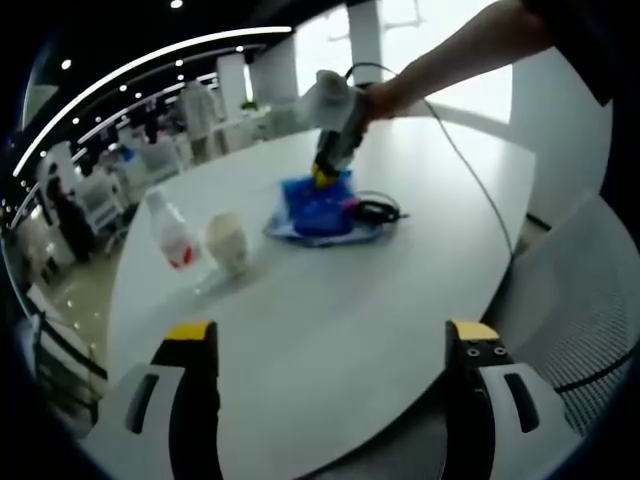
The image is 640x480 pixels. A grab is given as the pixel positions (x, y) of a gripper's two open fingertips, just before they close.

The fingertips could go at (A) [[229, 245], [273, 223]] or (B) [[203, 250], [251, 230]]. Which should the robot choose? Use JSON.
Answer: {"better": "B", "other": "finger_hits_object"}

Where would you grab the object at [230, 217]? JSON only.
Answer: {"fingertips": [[205, 252], [249, 230]]}

